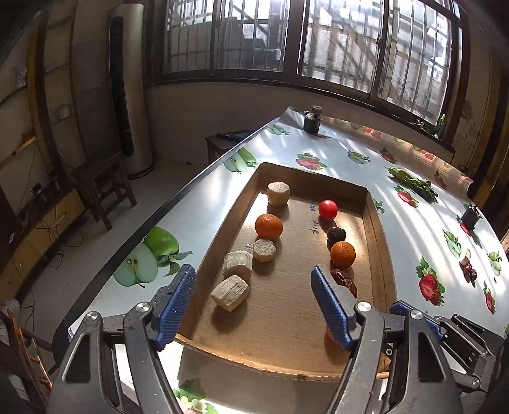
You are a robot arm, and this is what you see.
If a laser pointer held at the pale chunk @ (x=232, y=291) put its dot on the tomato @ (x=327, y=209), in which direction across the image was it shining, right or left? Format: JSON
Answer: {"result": "right"}
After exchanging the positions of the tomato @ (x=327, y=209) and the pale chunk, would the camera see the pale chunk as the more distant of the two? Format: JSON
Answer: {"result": "yes"}
